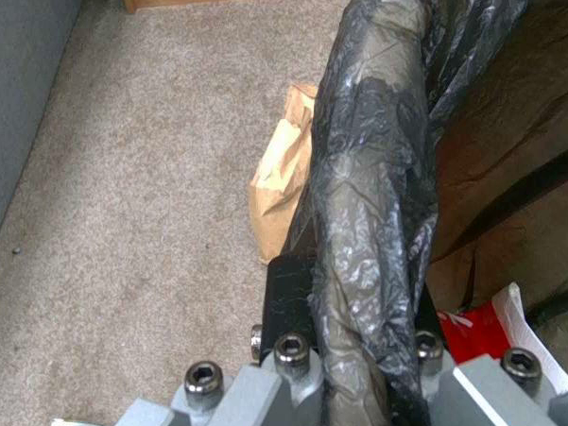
**Estimate depth: the spot at pixel (433,11). Answer in mm.**
155 millimeters

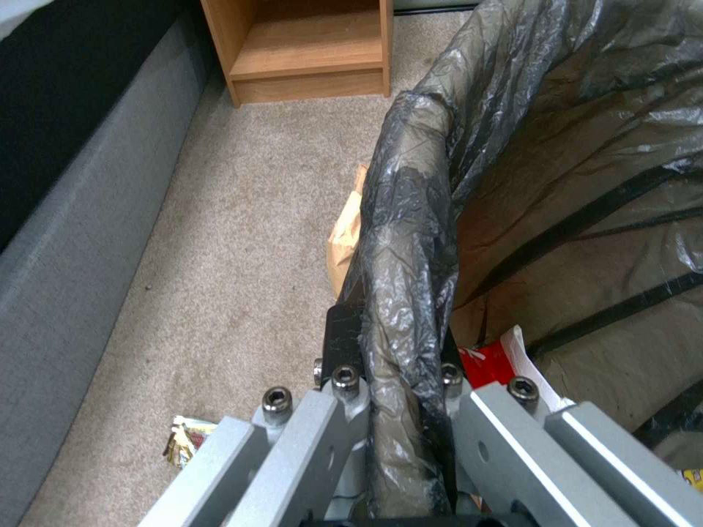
**Estimate depth: the spot at pixel (441,95). Answer in mm.**
150 millimeters

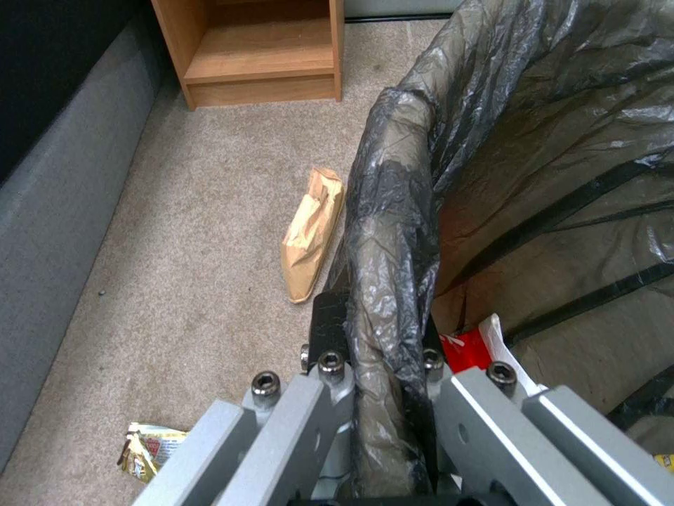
**Estimate depth: the yellow wrapper seen at (151,449). Answer in mm.**
449 millimeters

